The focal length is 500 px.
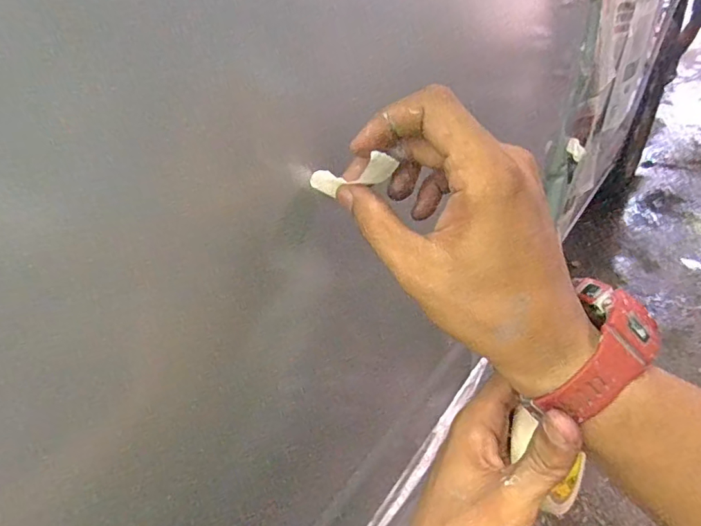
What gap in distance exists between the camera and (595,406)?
0.787 feet

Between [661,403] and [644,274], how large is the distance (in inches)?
59.10

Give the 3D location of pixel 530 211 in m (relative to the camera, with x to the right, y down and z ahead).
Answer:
(0.082, -0.023, 0.228)

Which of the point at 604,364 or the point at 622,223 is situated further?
the point at 622,223

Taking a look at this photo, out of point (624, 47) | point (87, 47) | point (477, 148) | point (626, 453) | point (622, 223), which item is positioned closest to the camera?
point (477, 148)

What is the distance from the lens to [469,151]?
22.0 centimetres

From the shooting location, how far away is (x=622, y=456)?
0.25m

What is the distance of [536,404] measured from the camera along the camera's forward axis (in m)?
0.25

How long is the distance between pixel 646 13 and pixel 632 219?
106.3 centimetres

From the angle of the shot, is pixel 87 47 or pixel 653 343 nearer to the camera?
pixel 653 343

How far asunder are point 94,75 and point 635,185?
2.01 metres

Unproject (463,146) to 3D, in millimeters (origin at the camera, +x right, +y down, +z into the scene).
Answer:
(50, -51, 221)

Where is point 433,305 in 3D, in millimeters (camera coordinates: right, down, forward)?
(40, 21, 243)

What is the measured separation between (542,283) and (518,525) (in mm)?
122

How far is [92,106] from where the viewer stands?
1.52 meters

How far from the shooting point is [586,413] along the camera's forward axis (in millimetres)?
241

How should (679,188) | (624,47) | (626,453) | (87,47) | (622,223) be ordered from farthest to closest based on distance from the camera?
(679,188)
(622,223)
(87,47)
(624,47)
(626,453)

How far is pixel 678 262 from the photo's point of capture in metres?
1.59

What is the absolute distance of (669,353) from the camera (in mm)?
1273

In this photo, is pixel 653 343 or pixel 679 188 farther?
pixel 679 188

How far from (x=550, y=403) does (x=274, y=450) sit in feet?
1.75

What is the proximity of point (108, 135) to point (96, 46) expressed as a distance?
0.28m

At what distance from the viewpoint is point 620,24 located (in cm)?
87.4
